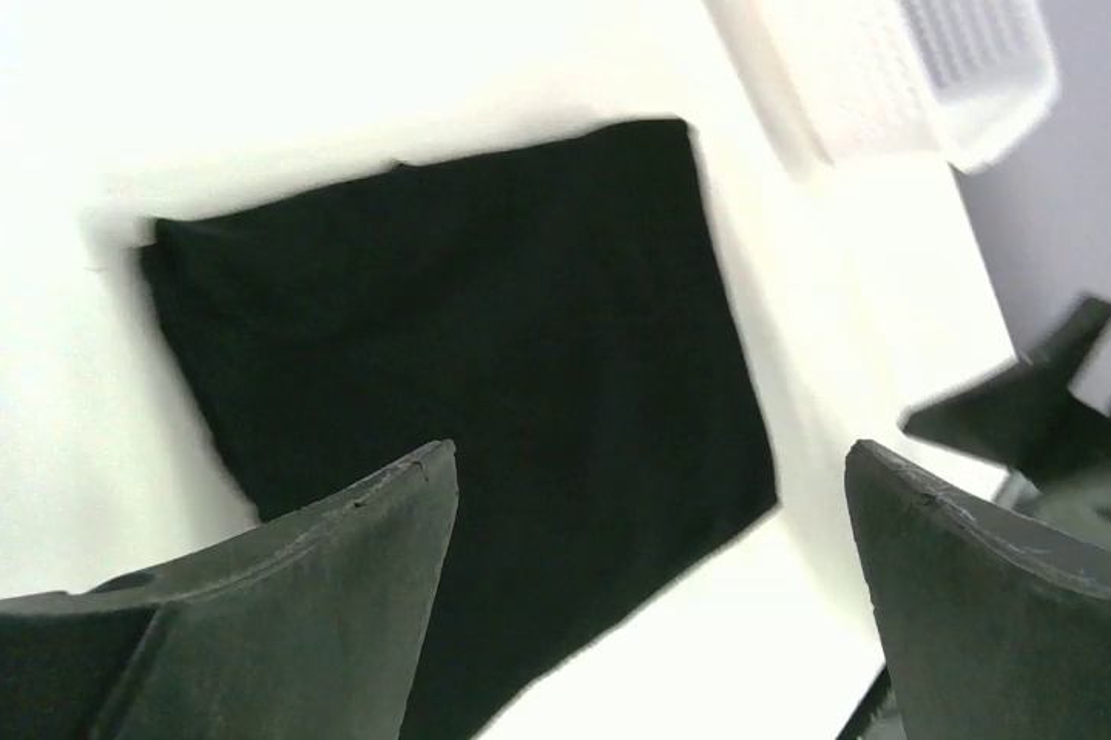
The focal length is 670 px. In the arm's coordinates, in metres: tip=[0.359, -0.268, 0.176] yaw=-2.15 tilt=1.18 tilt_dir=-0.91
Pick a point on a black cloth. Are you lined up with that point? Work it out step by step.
Black cloth: at (471, 301)
Going straight down, the gripper lands at: (408, 477)
Gap right in the image ~ 0.023 m
Gap up in the image ~ 0.081 m
Image right, in the arm's axes = (cos(yaw), sin(yaw)) = (cos(-2.15), sin(-2.15)) = (-0.547, -0.837)
Image up, in the arm's axes = (-sin(yaw), cos(yaw)) = (0.837, -0.547)
Move = gap right * image right + gap up * image up = 0.023 * (-0.547, -0.837) + 0.081 * (0.837, -0.547) = (0.055, -0.064) m
Goal = tip + move = (0.359, -0.268) + (0.055, -0.064) = (0.414, -0.332) m
Distance to move = sqrt(0.055**2 + (-0.064)**2) = 0.084 m
Lined up (within 0.02 m)? 0.084 >= 0.02, so no
